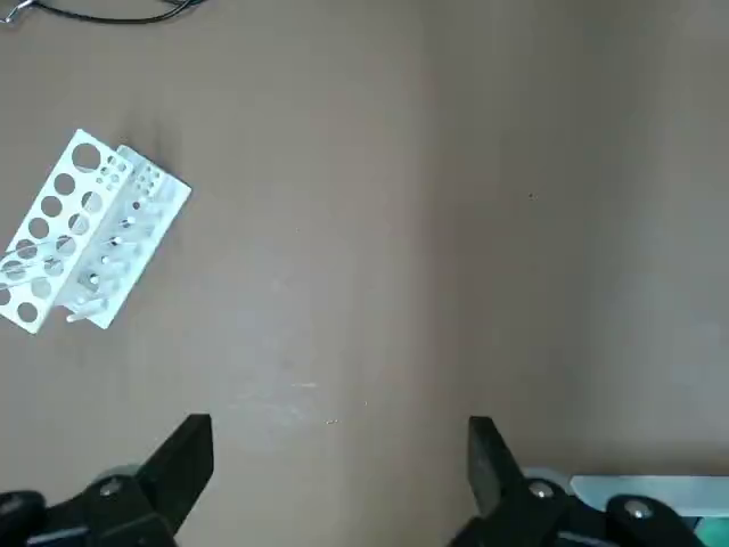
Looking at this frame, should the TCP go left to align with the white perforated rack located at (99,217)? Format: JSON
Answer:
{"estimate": true}
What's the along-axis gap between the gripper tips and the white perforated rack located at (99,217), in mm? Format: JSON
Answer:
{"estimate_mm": 319}
